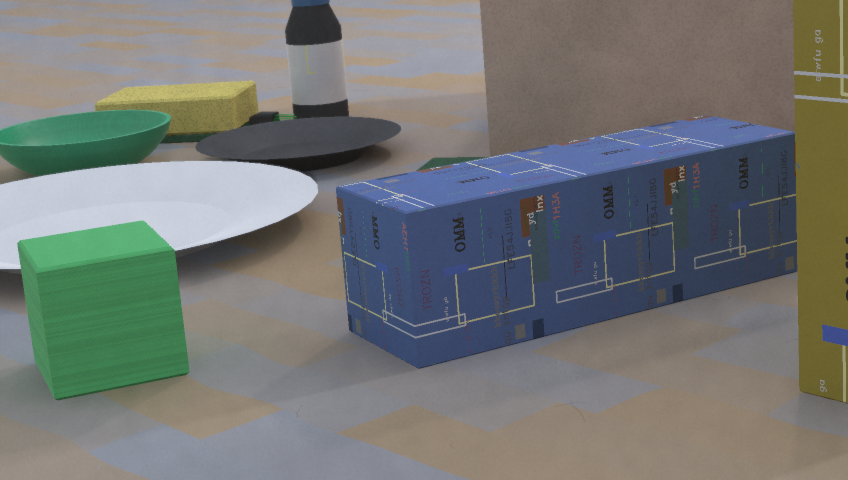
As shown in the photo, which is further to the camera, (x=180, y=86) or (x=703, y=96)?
(x=180, y=86)

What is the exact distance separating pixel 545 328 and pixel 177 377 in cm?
15.9

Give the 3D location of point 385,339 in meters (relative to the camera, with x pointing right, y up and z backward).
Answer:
(-0.017, -0.043, -0.671)

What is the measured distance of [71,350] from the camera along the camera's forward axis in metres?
0.642

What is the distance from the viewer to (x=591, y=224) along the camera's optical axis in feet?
2.219

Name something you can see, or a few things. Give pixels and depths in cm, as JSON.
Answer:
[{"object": "cube", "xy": [103, 308], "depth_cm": 64.3}]

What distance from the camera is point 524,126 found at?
0.909m

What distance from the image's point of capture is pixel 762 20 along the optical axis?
863 millimetres

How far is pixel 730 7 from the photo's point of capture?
2.839ft

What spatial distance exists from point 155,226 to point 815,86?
1.531ft

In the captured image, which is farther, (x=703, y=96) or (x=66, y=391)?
(x=703, y=96)

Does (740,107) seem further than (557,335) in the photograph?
Yes

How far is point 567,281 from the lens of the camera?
67.6 centimetres

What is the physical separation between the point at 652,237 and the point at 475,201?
9.5 cm

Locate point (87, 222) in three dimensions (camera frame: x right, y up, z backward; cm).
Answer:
(-20.2, 1.0, -93.5)

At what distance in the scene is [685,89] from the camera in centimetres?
88.3

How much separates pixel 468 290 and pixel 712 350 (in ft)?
0.340

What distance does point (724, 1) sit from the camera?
0.865 metres
